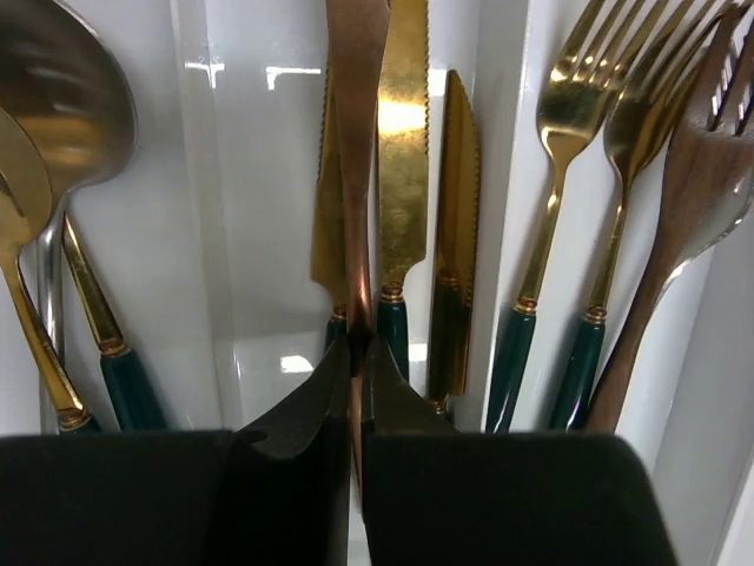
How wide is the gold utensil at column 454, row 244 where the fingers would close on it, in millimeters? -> 12 mm
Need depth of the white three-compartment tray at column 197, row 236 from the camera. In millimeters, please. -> 140 mm
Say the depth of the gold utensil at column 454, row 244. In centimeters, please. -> 15.1 cm
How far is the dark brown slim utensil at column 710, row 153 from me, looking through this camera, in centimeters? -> 13.5 cm
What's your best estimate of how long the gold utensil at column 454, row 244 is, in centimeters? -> 10.9 cm
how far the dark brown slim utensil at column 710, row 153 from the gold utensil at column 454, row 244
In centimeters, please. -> 7.9 cm
